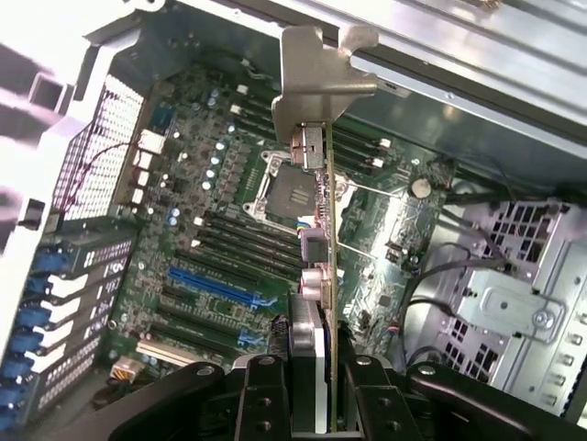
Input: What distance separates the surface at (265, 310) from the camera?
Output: around 14.8 in
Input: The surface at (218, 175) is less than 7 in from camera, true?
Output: no
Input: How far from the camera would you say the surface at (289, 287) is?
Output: around 14.7 in
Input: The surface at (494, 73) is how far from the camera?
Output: around 15.0 in
